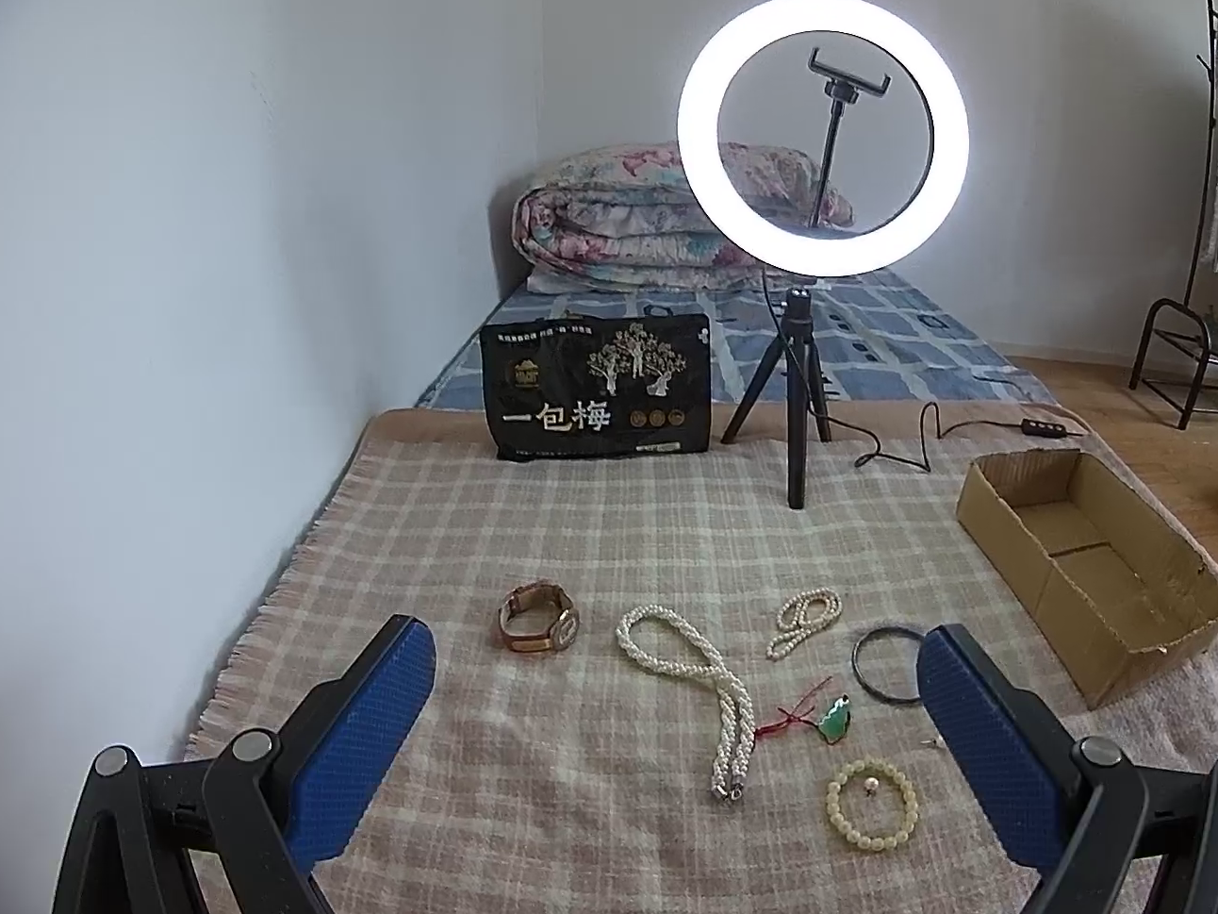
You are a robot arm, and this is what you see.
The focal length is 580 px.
which of the black snack bag and the brown watch does the camera see from farther away
Answer:
The black snack bag, it's more distant.
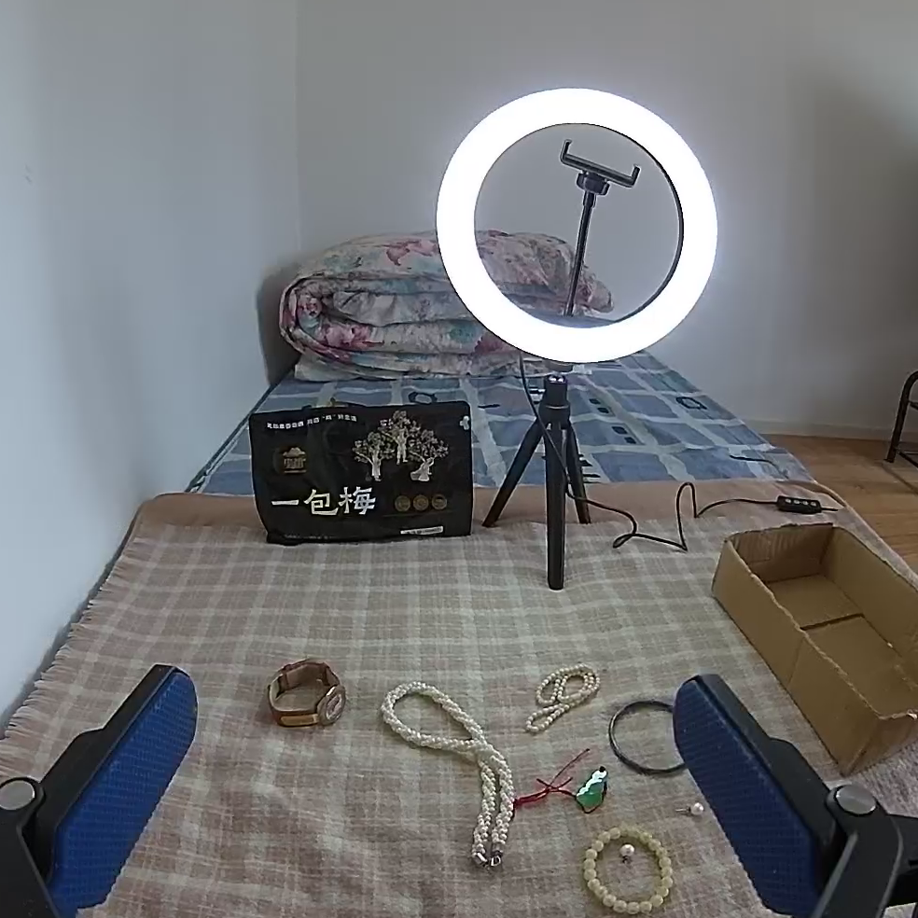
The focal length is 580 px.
which of the tripod at <553, 416> and the brown watch does the camera see from farther away
Answer:
The tripod, it's more distant.
